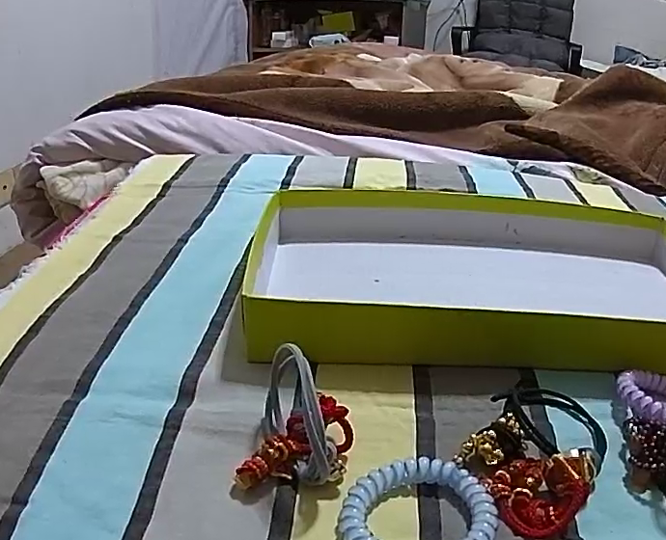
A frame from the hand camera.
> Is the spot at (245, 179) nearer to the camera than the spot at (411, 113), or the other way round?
I'd say the spot at (245, 179).
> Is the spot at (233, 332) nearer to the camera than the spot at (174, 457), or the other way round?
I'd say the spot at (174, 457).
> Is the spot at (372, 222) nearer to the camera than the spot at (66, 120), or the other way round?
I'd say the spot at (372, 222).
